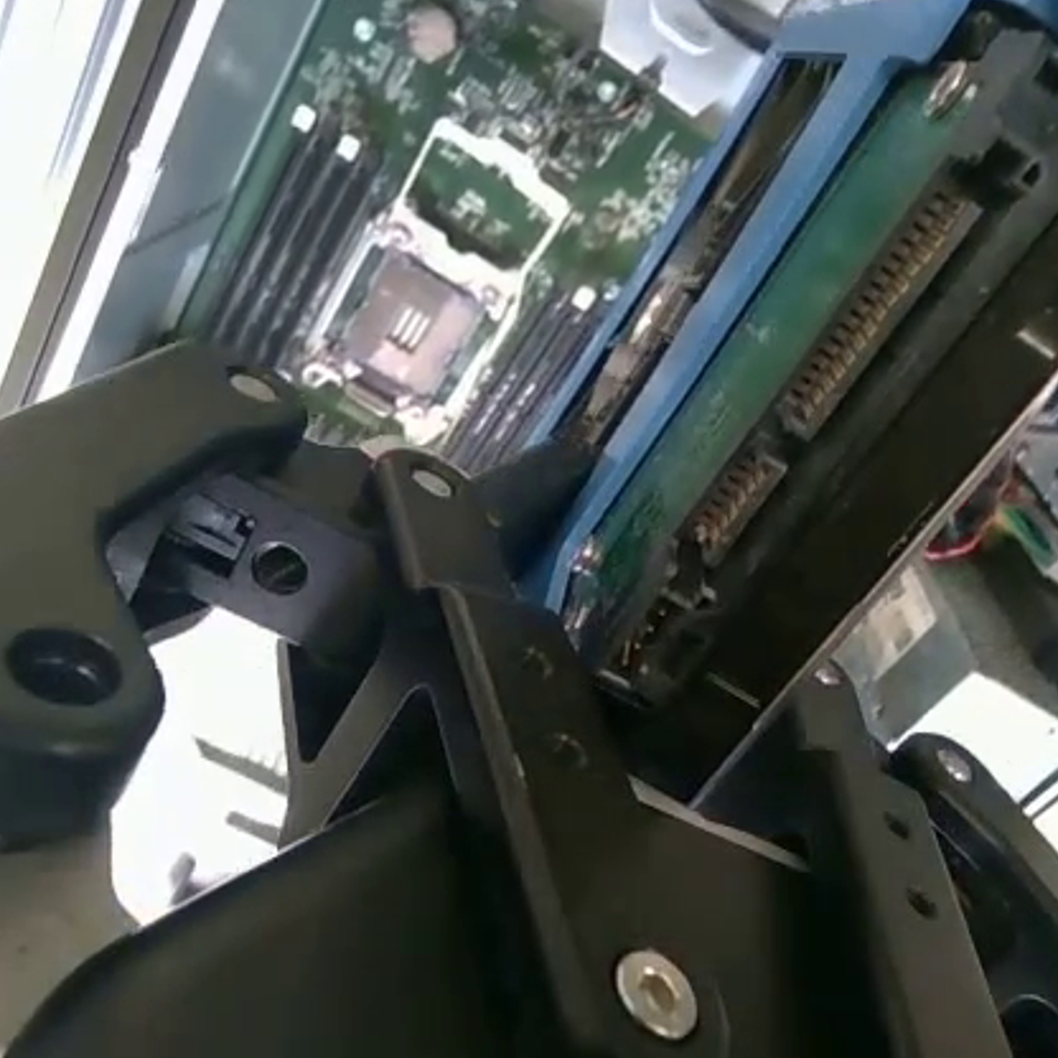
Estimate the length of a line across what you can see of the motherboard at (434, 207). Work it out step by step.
Physical span ~ 20.2 cm
Edge pixels: (316, 404), (547, 21)
Span in pixels = sqrt((547 - 316)**2 + (404 - 21)**2) = 447 px
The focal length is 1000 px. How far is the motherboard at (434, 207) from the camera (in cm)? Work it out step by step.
Distance from the camera = focal length * physical span / span in pixels = 1000 * 20.2 / 447 = 45.2 cm
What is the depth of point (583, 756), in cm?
7.9
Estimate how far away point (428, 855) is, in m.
0.072
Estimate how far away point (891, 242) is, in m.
0.093
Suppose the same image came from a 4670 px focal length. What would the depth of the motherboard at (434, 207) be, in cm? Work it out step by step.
Distance from the camera = focal length * physical span / span in pixels = 4670 * 20.2 / 447 = 211.0 cm
